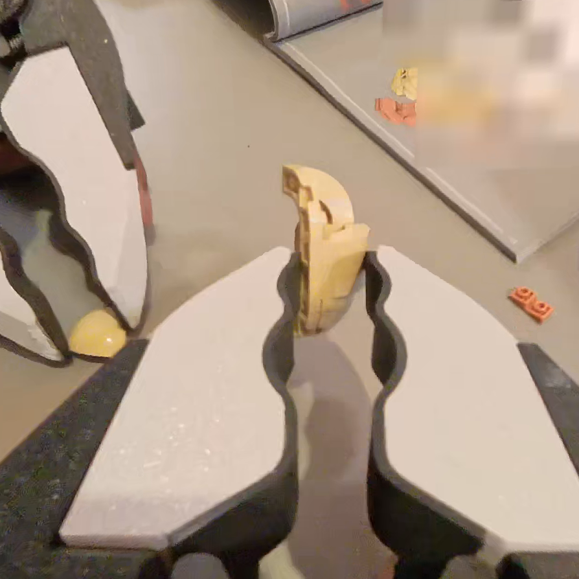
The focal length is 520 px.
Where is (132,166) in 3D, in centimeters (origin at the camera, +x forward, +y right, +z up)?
(17.9, -5.1, 4.1)

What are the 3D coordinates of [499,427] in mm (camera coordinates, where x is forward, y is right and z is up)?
(76, 32, -21)

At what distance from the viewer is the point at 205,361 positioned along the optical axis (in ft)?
0.299

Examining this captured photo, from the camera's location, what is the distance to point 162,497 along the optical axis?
0.069 m

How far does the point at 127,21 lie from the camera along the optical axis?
1.055 feet

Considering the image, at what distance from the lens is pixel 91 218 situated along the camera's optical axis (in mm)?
178

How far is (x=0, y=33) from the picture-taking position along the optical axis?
16.5 cm

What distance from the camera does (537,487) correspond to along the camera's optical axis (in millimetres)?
67

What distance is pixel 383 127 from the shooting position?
26.3 centimetres

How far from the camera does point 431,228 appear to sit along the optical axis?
0.231 meters

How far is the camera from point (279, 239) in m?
0.229
